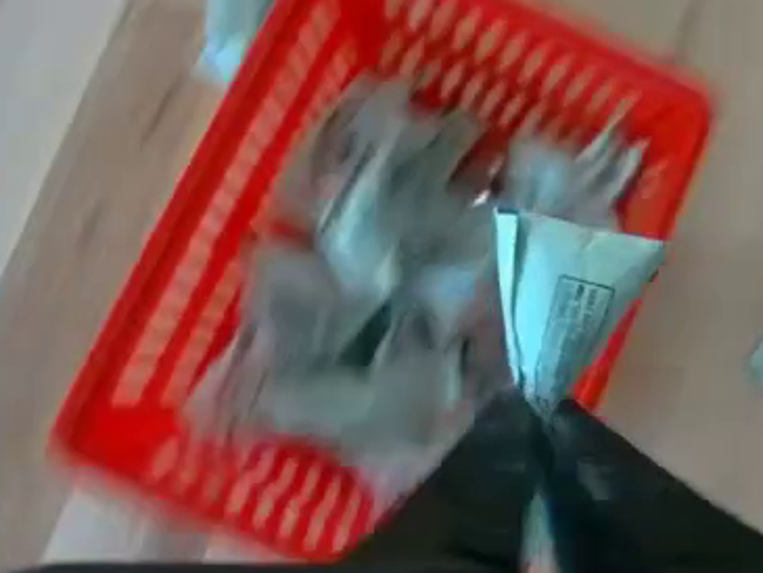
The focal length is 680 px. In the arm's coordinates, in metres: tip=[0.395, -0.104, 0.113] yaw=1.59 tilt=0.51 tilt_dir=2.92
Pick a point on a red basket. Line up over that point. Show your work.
Red basket: at (383, 13)
Spot straight below the gripper: (466, 424)
Error right in the image ~ -0.029 m
Error up in the image ~ 0.113 m
Image right, in the arm's axes = (cos(yaw), sin(yaw)) = (cos(1.59), sin(1.59)) = (-0.019, 1.000)
Image up, in the arm's axes = (-sin(yaw), cos(yaw)) = (-1.000, -0.019)
Move = error right * image right + error up * image up = -0.029 * (-0.019, 1.000) + 0.113 * (-1.000, -0.019) = (-0.112, -0.031) m
New position = tip + move = (0.395, -0.104) + (-0.112, -0.031) = (0.283, -0.135) m
Distance to move = sqrt((-0.112)**2 + (-0.031)**2) = 0.116 m
Lined up already (within 0.02 m)? 0.116 >= 0.02, so no
